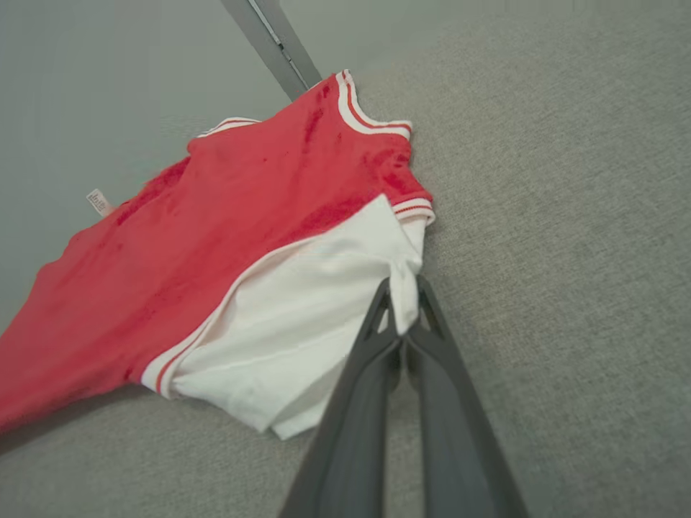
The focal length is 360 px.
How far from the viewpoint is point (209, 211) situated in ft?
0.859

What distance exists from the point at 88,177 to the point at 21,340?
1.828 ft

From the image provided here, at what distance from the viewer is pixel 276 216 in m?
0.215

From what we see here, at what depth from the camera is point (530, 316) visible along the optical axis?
0.380 feet

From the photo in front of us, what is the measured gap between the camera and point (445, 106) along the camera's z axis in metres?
0.213

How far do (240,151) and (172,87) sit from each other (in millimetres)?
450

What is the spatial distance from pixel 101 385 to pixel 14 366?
0.135m

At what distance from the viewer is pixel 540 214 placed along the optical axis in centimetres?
13.4

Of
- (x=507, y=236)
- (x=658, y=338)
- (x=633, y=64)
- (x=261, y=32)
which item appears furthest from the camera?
(x=261, y=32)

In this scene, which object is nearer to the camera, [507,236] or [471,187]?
[507,236]

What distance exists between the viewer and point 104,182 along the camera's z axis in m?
0.756

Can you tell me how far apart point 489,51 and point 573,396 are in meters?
0.231

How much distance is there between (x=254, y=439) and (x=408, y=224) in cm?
10.8

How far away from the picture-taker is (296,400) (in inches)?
4.88

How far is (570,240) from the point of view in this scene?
0.400 feet

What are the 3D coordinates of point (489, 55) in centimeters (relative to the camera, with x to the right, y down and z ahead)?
(9.7, -13.9, 22.9)

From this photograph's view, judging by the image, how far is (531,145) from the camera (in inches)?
6.18

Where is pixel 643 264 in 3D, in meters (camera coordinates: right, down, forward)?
(0.099, 0.002, 0.106)

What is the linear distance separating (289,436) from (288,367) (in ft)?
0.077

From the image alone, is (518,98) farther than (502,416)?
Yes

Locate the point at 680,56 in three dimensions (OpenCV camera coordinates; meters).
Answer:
(0.160, -0.098, 0.145)

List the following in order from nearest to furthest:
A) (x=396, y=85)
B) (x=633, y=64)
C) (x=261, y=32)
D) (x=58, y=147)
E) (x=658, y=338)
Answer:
(x=658, y=338)
(x=633, y=64)
(x=396, y=85)
(x=261, y=32)
(x=58, y=147)

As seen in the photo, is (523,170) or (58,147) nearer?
(523,170)
